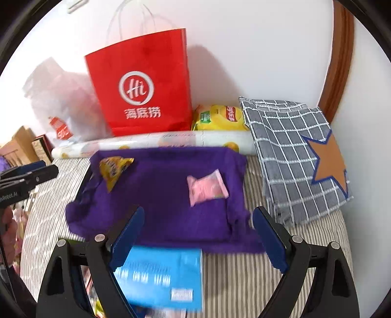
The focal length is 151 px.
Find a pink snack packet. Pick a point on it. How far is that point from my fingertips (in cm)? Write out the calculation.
Where the fingertips would meet: at (199, 208), depth ≈ 12.9 cm
Pink snack packet: at (207, 187), depth ≈ 26.8 cm
Forward = object depth − fingertip depth = 26.8 − 12.9 = 13.9 cm
Right of the fingertips ≈ 1.6 cm
Down from the fingertips ≈ 0.1 cm
Distance = √(forward² + right² + down²) = √(13.9² + 1.6² + 0.1²) = 14.0 cm
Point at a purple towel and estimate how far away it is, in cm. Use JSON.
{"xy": [166, 195], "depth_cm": 28.2}
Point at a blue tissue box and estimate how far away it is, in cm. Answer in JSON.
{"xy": [161, 276], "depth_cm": 14.4}
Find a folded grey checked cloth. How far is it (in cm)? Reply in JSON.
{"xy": [293, 152], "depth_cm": 29.1}
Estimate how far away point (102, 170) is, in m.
0.258
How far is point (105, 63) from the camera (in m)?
0.216
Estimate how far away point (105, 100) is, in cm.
29.0
